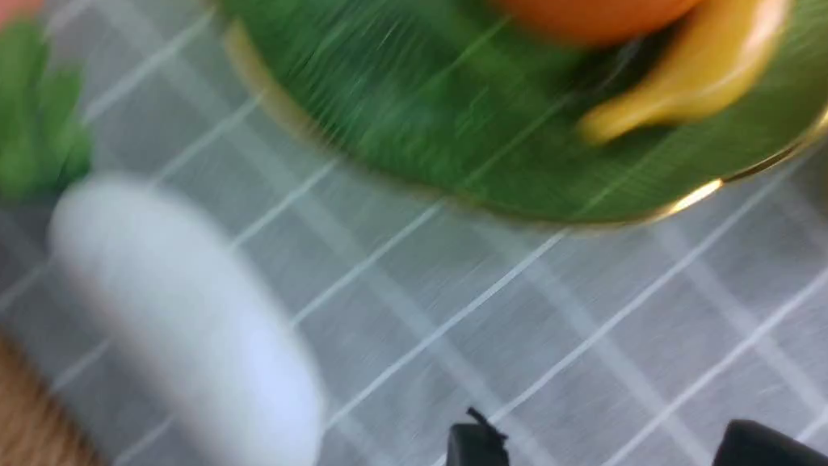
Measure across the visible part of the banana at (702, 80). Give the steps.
True size ≈ 2.9 cm
Edge pixels: (670, 46), (727, 106)
Size in the image = √((727 - 670)² + (106 - 46)²) = 83 px
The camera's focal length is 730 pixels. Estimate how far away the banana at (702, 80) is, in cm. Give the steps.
Distance from the camera = focal length × true size / size in the image = 730 × 2.9 / 83 = 25.5 cm
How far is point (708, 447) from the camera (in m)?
0.28
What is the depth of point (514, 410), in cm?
28.2
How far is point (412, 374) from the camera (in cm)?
28.3
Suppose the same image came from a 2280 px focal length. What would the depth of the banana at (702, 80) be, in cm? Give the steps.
Distance from the camera = focal length × true size / size in the image = 2280 × 2.9 / 83 = 79.7 cm
